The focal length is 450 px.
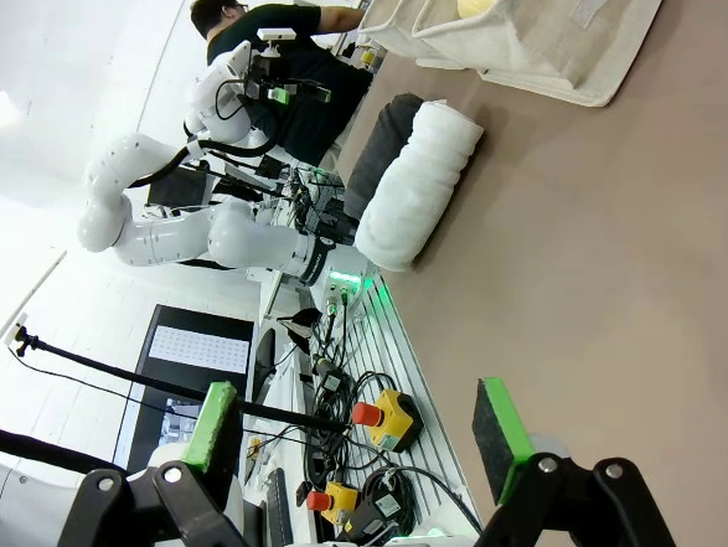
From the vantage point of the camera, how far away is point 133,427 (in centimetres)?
106.3

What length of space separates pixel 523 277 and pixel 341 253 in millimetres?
759

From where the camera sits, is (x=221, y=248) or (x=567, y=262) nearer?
(x=567, y=262)

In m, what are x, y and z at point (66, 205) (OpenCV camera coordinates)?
(-3.311, -0.765, 4.174)

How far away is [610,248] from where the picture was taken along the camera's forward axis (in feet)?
0.96

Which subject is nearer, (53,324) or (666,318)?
(666,318)

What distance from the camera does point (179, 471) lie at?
3.96 inches

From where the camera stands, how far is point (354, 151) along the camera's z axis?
1082mm

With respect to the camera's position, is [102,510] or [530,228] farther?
[530,228]

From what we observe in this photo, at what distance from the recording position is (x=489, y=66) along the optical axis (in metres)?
0.42

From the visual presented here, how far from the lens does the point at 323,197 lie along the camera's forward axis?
2271 millimetres

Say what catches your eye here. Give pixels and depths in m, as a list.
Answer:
- white towel [421, 181]: 0.505 m

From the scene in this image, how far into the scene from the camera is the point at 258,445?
1.45 metres

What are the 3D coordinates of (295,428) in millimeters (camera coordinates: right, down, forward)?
(-191, 434, 1194)

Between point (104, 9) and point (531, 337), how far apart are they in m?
4.92

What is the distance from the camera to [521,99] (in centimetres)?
45.5

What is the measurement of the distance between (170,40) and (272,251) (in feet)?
12.96

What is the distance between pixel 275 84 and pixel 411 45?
0.29 metres
